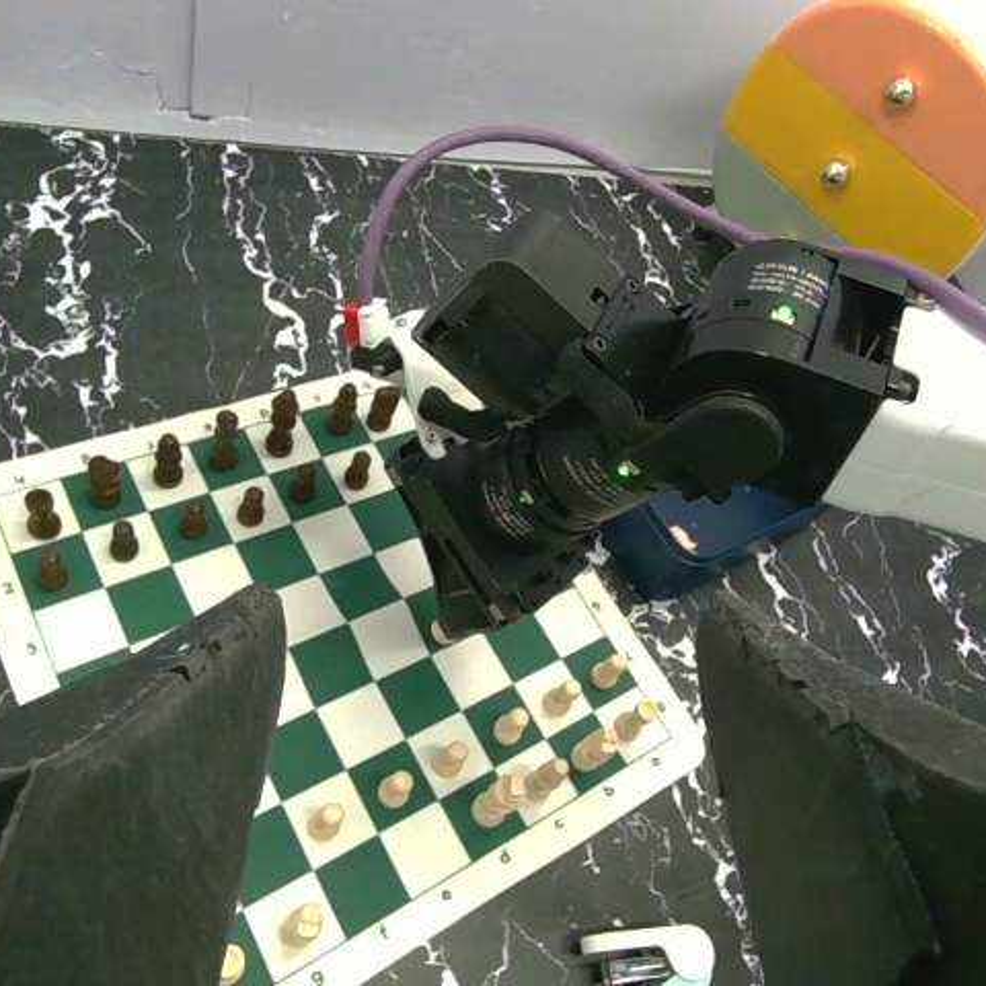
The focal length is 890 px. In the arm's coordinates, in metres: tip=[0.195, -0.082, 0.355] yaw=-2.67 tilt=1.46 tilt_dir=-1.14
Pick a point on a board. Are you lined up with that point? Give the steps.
Board: pixel (393, 693)
Where the gripper would land, going straight down: (265, 913)
Gap right in the image ≈ 0.055 m
Gap up in the image ≈ 0.118 m
Image right, in the arm's axes = (cos(yaw), sin(yaw)) = (cos(-2.67), sin(-2.67)) = (-0.891, -0.454)
Image up, in the arm's axes = (-sin(yaw), cos(yaw)) = (0.454, -0.891)
Move = gap right × image right + gap up × image up = 0.055 × (-0.891, -0.454) + 0.118 × (0.454, -0.891) = (0.005, -0.130) m
Goal = tip + move = (0.195, -0.082) + (0.005, -0.130) = (0.200, -0.212) m
Distance to move = √(0.005² + (-0.130)²) = 0.130 m
Lined up (within 0.02 m)? 0.130 ≥ 0.02, so no
